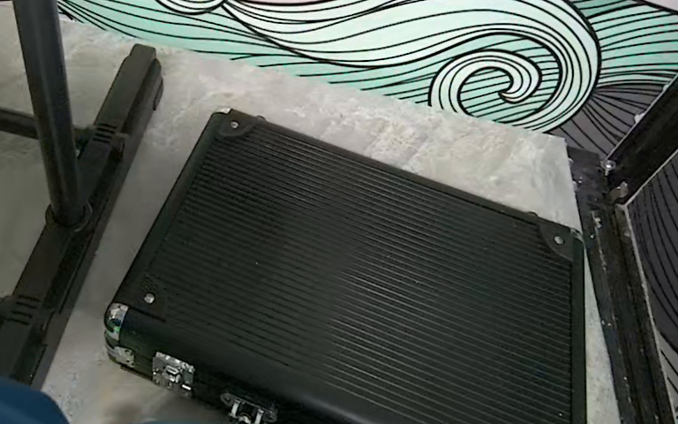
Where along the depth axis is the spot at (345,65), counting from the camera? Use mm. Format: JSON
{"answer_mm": 618}
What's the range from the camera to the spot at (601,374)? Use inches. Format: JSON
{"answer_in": 19.8}
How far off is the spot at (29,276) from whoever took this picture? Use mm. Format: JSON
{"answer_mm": 374}
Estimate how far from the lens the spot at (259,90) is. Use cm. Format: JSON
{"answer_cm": 58.6}
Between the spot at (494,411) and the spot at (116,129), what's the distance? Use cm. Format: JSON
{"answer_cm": 33.4}
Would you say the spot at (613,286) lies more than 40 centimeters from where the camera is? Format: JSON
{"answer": true}
